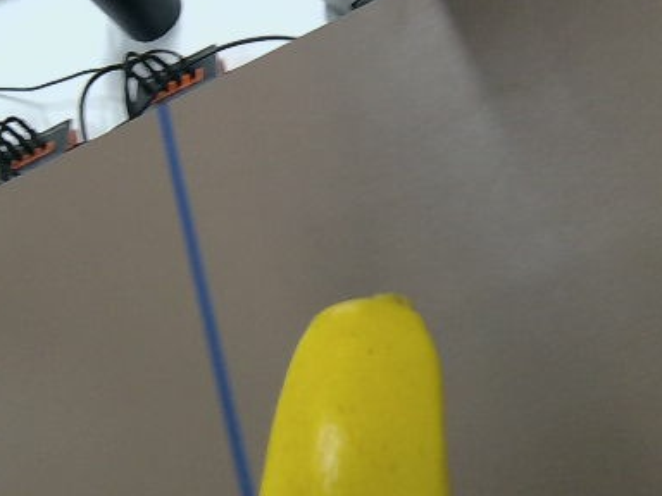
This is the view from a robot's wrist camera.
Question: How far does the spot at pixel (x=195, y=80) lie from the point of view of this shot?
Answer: 72 centimeters

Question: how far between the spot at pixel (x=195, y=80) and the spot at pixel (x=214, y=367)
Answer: 30 centimeters

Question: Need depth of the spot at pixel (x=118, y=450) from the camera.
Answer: 55 centimeters

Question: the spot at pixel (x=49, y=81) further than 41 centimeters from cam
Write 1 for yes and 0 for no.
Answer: 1

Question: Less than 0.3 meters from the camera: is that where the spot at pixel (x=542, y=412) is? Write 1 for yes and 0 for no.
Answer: 0

